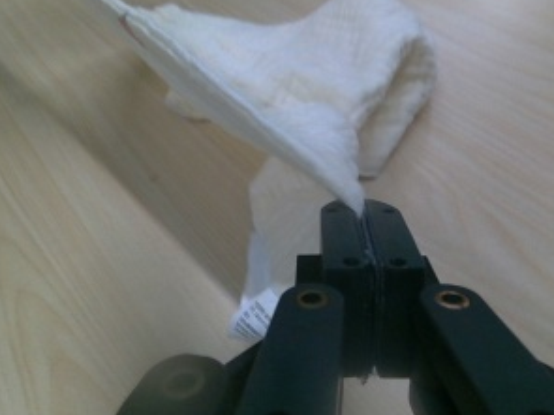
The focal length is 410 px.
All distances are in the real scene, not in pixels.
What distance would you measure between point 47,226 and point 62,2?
25.8 centimetres

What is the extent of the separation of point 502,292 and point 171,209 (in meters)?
0.164

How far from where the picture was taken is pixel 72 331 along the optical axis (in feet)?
0.613

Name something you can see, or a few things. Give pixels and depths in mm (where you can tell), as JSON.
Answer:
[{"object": "small printed label", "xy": [254, 316]}, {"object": "cloth", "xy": [299, 87], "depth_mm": 216}]

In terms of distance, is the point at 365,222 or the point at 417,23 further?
the point at 417,23

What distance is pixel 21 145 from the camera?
0.270 meters

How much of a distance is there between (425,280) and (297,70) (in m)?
0.177

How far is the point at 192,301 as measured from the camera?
0.612 feet

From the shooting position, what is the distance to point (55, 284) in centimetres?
20.3

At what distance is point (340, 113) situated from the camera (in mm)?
186

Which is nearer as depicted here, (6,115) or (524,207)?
(524,207)

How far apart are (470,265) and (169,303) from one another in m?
0.136

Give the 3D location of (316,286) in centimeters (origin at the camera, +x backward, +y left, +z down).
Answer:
(-7.4, -0.7, 1.4)

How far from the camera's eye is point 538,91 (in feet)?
0.770

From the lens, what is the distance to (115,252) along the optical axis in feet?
0.685

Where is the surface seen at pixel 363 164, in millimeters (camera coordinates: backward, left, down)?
(-212, -46, -23)

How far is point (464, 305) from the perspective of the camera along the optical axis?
6.5cm

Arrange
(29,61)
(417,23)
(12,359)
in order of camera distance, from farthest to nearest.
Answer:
1. (29,61)
2. (417,23)
3. (12,359)
